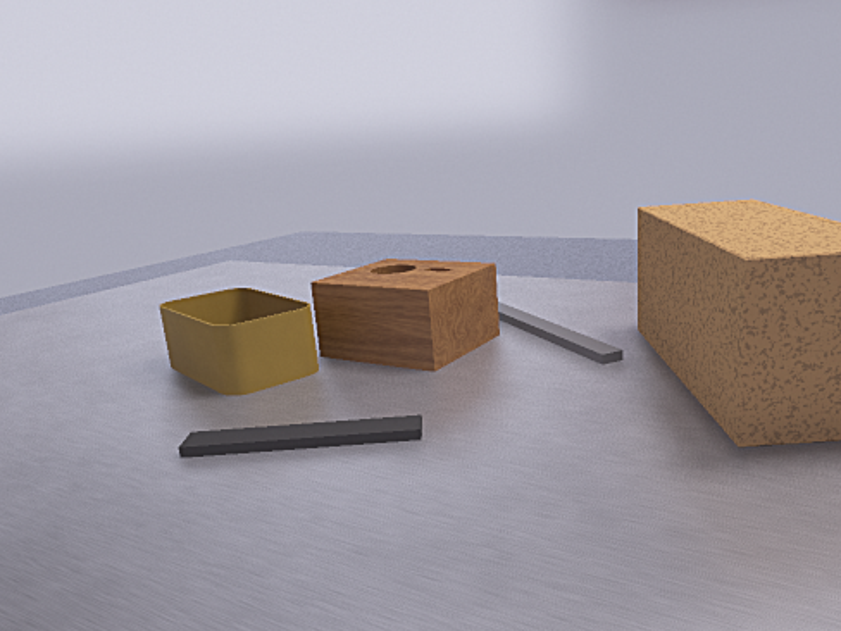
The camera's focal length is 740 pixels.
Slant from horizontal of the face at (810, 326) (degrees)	90
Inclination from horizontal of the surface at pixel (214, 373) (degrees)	90
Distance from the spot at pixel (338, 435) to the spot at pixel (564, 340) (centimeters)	19.7
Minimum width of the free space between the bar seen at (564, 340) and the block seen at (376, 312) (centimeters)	2.1
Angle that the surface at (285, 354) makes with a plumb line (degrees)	0
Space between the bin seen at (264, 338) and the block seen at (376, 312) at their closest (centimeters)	1.4
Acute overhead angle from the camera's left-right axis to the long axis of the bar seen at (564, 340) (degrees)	68
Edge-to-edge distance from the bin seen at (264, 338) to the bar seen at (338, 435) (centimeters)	7.1
